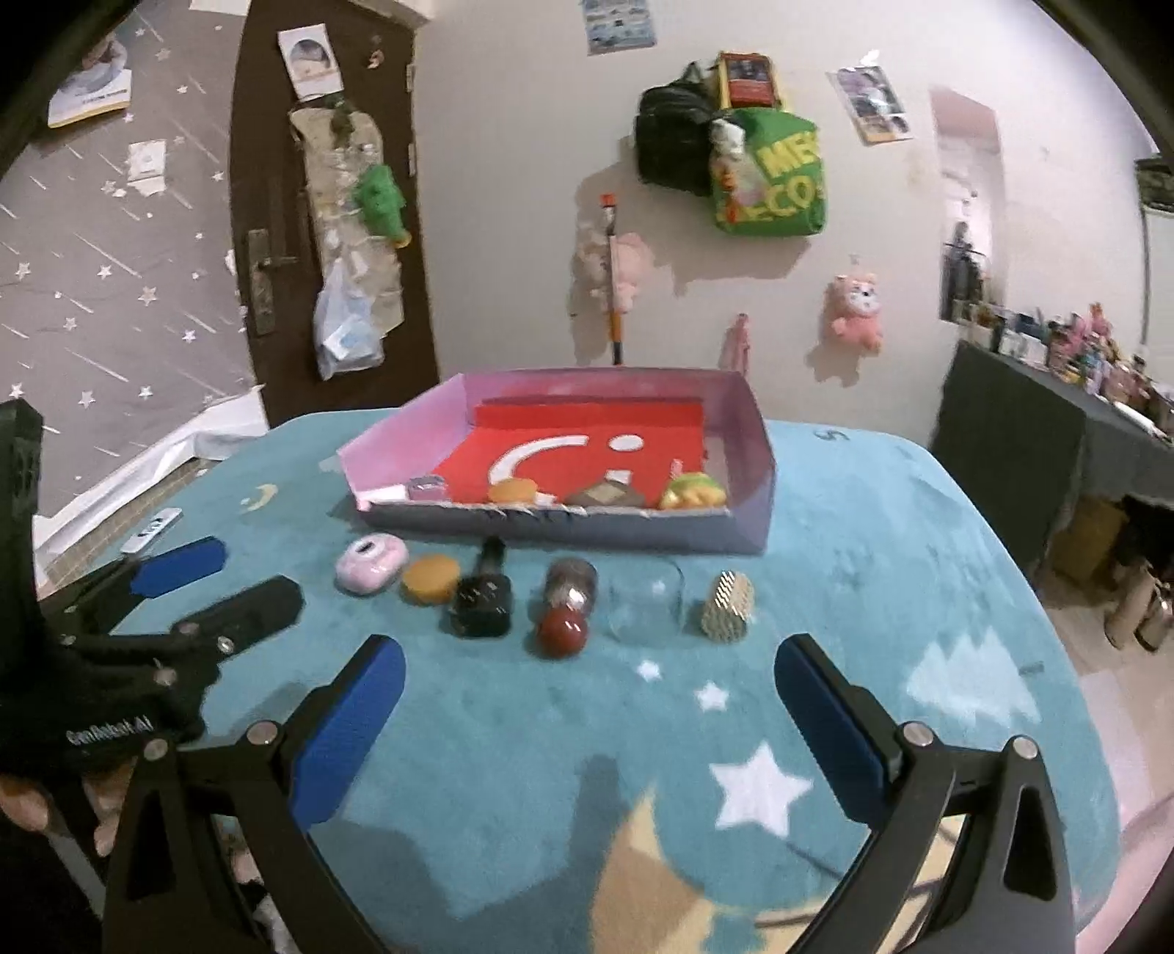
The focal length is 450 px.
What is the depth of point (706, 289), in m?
1.21
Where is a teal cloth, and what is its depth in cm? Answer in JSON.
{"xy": [478, 820], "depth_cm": 14.7}
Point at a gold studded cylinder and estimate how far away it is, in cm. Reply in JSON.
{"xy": [727, 610], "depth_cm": 21.4}
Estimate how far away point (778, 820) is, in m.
0.14
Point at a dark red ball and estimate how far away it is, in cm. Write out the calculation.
Pixel: (564, 627)
Edge pixels: (537, 632), (588, 632)
Size in the image = 588 - 537 = 51 px
Actual size ≈ 2.5 cm
Depth = focal length × actual size / size in the image = 450 × 2.5 / 51 = 22.1 cm
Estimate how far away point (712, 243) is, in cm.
113.0
